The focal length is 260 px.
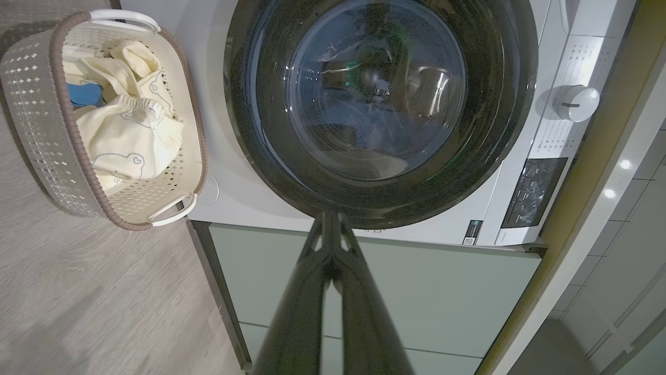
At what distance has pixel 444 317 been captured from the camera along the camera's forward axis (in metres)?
0.636

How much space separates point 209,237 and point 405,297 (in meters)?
0.529

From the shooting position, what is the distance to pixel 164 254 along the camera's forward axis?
2.004 ft

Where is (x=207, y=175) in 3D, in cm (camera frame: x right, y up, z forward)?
(-27.7, 1.8, 56.6)

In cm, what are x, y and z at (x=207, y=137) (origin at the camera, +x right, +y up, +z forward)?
(-25.7, 9.5, 52.3)

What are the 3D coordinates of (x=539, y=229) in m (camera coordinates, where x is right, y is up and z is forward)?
(0.419, -0.094, 0.498)

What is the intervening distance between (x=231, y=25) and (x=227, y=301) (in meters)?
0.770

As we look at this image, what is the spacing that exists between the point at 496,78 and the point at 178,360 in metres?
0.970

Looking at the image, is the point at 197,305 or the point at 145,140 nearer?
the point at 145,140

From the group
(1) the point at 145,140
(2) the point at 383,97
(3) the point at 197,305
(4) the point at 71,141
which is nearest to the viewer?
(4) the point at 71,141

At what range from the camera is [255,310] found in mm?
786

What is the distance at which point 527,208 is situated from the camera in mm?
472

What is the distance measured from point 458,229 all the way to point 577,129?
263 mm

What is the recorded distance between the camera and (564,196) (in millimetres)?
479

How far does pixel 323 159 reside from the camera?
0.510 meters

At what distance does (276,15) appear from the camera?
37.8 cm

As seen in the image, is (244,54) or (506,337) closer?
(244,54)

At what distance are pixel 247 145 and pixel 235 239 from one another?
0.966ft

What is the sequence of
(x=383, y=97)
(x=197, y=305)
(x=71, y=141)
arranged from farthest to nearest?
(x=197, y=305), (x=383, y=97), (x=71, y=141)

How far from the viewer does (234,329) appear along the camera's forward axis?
944 mm

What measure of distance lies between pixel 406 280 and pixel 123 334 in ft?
2.043

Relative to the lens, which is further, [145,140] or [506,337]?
[506,337]

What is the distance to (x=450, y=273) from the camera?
0.565m
